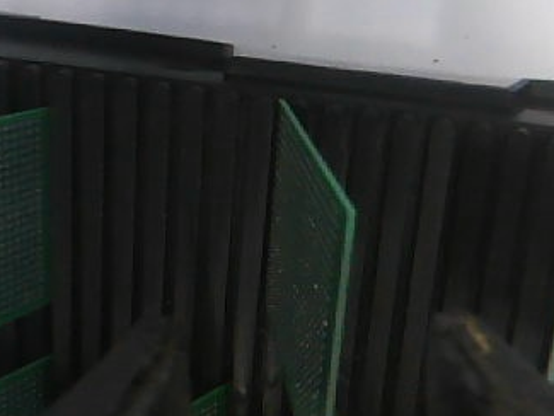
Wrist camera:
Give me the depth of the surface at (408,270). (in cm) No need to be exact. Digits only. 22
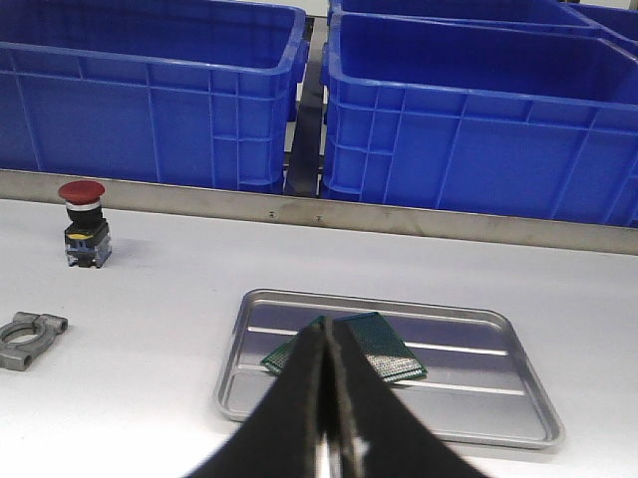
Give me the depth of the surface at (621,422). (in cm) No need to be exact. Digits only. 36
